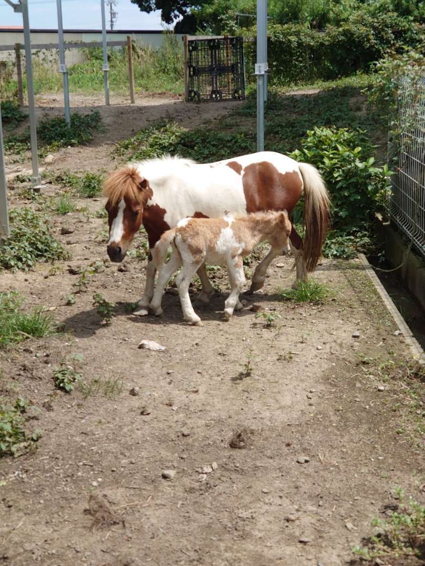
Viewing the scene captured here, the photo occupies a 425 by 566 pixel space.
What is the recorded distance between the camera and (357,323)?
629 cm

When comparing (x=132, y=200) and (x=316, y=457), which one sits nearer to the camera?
(x=316, y=457)

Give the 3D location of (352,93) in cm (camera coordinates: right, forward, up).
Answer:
(339, 1656, 459)

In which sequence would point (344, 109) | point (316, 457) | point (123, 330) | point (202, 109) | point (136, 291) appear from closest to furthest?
point (316, 457)
point (123, 330)
point (136, 291)
point (344, 109)
point (202, 109)

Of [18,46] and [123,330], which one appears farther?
[18,46]

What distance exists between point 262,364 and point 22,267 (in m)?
3.39

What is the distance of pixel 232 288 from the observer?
20.8 feet

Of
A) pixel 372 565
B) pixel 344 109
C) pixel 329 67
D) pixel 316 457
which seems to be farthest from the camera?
pixel 329 67

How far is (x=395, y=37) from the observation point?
76.0ft

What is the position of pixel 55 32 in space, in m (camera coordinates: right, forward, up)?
(-8.29, 36.12, 13.21)

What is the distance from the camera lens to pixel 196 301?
22.3ft

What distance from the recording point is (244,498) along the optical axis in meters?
3.78

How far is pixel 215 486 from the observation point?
12.8 ft

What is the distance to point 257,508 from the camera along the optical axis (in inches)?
145

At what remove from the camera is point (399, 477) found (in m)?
3.98

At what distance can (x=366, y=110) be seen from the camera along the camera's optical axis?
1436 cm

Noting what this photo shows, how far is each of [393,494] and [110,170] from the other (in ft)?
33.5

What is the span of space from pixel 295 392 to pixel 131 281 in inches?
113

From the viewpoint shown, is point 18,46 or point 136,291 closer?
point 136,291

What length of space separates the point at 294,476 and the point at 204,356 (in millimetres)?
1740

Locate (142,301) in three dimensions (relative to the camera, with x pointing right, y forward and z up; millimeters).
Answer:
(-663, 6488, -176)

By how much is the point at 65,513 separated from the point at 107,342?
7.19ft

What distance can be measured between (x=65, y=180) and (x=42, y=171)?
1.17 metres
